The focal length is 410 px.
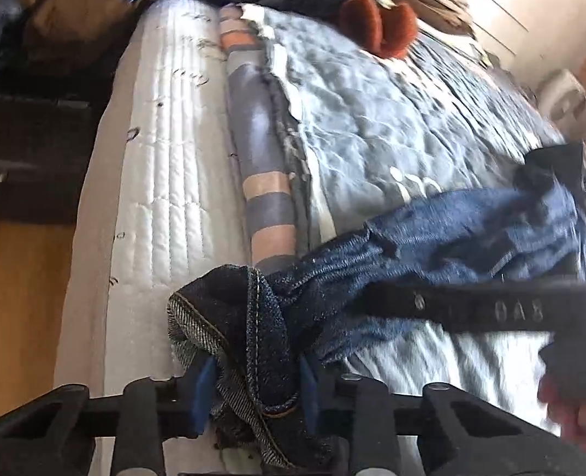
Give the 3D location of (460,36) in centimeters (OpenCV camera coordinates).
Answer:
(63.5, -75.3, 130.5)

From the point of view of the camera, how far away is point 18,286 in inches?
21.78

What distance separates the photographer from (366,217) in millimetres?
275

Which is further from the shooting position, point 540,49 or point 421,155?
point 540,49

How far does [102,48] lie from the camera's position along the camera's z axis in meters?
0.478

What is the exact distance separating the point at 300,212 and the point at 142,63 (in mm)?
260

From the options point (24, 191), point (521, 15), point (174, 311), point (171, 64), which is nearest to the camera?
point (174, 311)

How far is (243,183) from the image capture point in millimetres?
269

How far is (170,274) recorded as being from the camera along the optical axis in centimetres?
20.6

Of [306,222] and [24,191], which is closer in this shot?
[306,222]

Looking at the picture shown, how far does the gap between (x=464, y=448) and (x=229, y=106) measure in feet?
1.061

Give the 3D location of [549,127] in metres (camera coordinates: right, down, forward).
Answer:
(1.028, -0.452, 1.360)

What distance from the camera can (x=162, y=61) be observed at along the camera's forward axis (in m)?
0.365

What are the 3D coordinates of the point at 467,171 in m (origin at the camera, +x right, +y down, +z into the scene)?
(0.202, -0.079, 0.441)

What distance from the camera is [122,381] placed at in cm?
16.1

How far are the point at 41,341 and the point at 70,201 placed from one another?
24.9 cm

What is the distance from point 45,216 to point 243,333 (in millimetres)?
642

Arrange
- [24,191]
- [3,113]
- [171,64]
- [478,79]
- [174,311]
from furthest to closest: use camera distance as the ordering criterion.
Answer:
[478,79] → [24,191] → [3,113] → [171,64] → [174,311]

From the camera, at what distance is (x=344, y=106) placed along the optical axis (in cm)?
39.5

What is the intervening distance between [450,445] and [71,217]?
2.407 feet

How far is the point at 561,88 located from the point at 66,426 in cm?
234.0

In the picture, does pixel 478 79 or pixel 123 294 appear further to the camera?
pixel 478 79

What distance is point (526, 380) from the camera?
244mm
